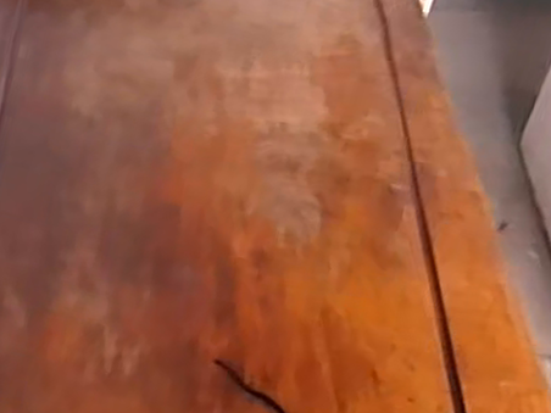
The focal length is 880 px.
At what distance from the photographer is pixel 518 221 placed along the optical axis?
2084mm

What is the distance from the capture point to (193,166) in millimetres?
1048

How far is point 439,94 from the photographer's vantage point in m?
1.14

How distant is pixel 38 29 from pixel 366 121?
45.2cm

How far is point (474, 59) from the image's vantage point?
7.796 ft

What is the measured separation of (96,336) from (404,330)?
0.31 metres

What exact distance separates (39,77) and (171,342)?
0.46 metres

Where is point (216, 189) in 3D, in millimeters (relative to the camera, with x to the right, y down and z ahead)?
(-71, -19, 1027)

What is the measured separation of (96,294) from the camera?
895 millimetres

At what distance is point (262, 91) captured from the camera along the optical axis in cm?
114.7

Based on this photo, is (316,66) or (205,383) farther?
(316,66)

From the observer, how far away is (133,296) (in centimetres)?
90.3

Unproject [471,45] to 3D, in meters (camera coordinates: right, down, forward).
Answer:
(0.479, -0.401, 2.384)

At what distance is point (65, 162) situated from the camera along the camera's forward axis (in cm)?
101.6

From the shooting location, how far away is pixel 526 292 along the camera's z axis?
6.652ft

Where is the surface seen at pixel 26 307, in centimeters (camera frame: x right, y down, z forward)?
(-26.2, 10.6, 89.0)

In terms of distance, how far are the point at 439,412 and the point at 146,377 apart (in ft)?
0.92

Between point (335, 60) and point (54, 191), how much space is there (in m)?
0.41

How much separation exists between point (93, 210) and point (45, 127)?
13.8cm
